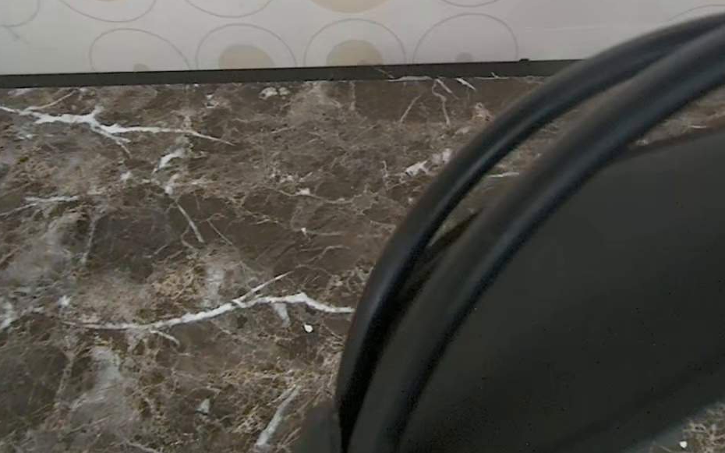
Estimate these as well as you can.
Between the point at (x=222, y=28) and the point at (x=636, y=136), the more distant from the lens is the point at (x=222, y=28).
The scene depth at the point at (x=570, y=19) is 47.8 centimetres.
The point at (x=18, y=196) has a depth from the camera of 44.7 centimetres.
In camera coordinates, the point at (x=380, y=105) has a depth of 47.1 centimetres.
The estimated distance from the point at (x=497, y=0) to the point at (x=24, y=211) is 45.0 centimetres.
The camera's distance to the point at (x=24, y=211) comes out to 44.1 centimetres.
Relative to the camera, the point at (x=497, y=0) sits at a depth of 45.9 centimetres.
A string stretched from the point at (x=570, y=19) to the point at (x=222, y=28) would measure 33.2 centimetres.
